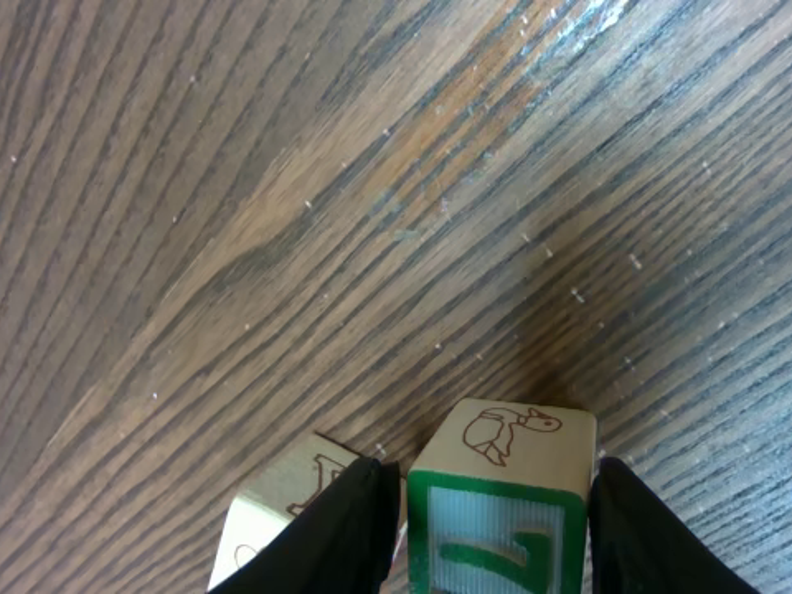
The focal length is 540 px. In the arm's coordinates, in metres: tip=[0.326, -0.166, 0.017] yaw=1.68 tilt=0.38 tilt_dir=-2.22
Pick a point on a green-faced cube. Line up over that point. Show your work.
Green-faced cube: at (504, 464)
Spot straight below the gripper: (470, 488)
Error right in the image: about 0.006 m
Error up in the image: about 0.007 m
Image right, in the arm's axes = (cos(yaw), sin(yaw)) = (cos(1.68), sin(1.68)) = (-0.109, 0.994)
Image up, in the arm's axes = (-sin(yaw), cos(yaw)) = (-0.994, -0.109)
Move = error right * image right + error up * image up = 0.006 * (-0.109, 0.994) + 0.007 * (-0.994, -0.109) = (-0.008, 0.005) m
New position = tip + move = (0.326, -0.166) + (-0.008, 0.005) = (0.318, -0.161) m
Distance to move = sqrt((-0.008)^2 + 0.005^2) = 0.009 m
Already lined up (within 0.02 m)? 0.009 < 0.02, so yes
